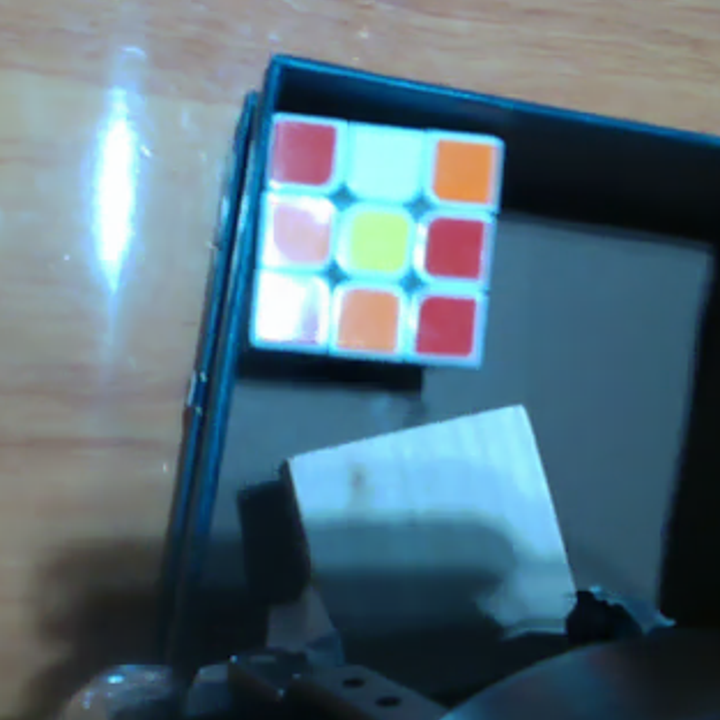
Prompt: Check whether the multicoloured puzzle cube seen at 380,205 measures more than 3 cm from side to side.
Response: Yes

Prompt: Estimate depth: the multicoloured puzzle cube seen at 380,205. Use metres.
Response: The depth is 0.24 m.

